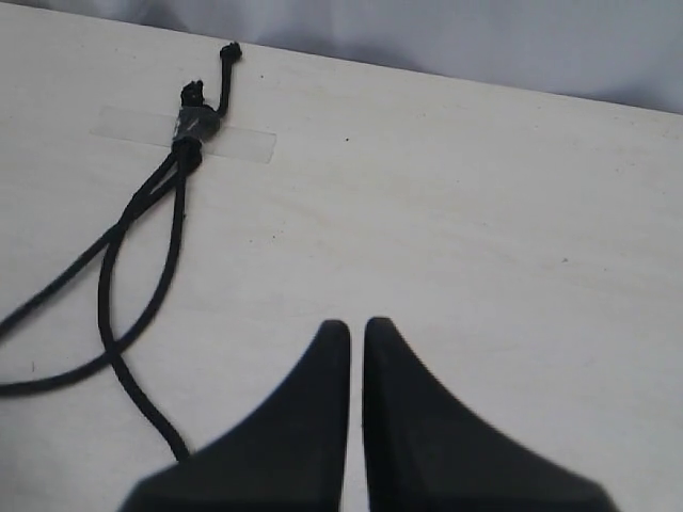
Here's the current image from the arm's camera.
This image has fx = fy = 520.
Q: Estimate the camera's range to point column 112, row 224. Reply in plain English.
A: Measured from the camera, point column 112, row 224 is 36.7 centimetres away.
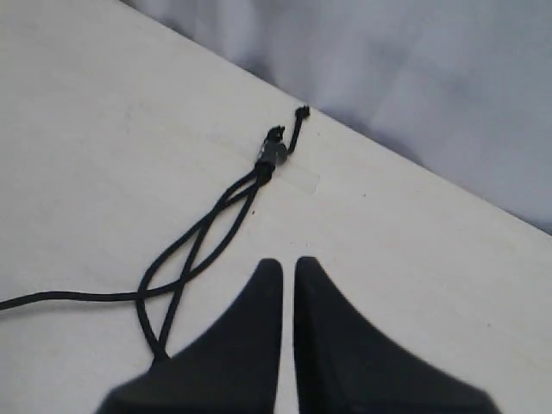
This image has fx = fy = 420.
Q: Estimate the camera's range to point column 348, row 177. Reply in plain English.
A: Measured from the camera, point column 348, row 177 is 51.3 centimetres away.
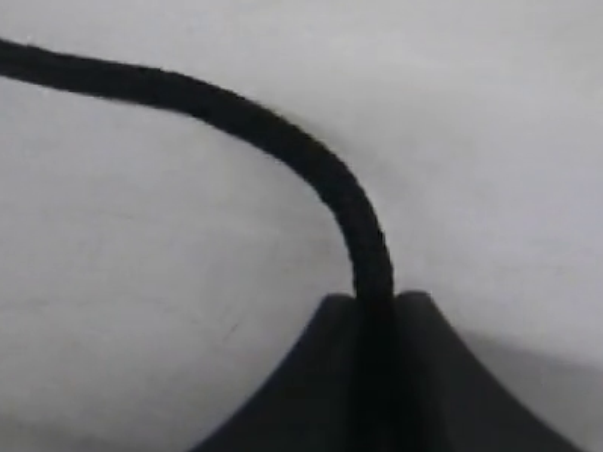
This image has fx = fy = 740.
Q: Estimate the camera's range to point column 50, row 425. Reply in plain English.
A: Measured from the camera, point column 50, row 425 is 15.9 centimetres away.
